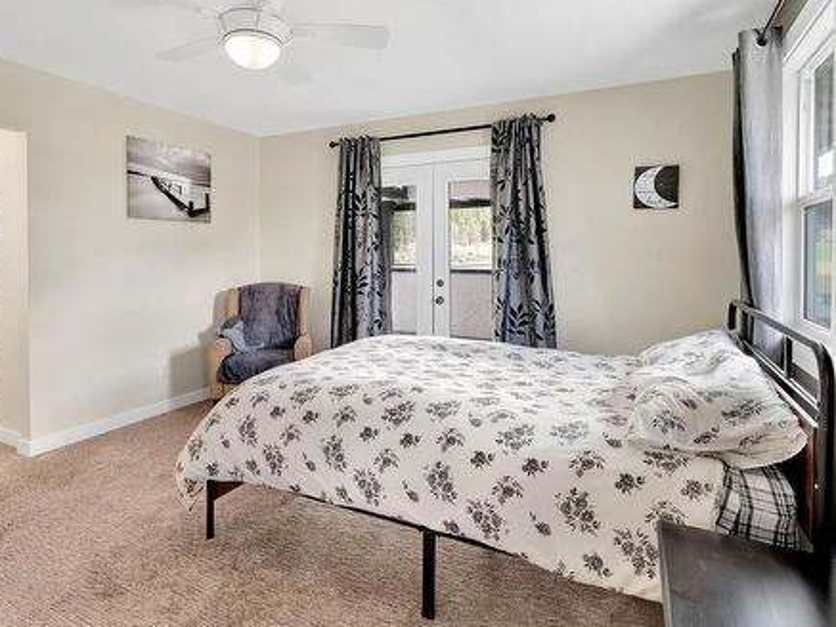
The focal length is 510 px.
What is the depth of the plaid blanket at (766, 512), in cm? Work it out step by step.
Edges: (715, 524), (800, 524)
True size: about 23.0 cm
Size in the image = 800 - 715 = 85 px
Distance from the camera = focal length * true size / size in the image = 510 * 23.0 / 85 = 138.0 cm
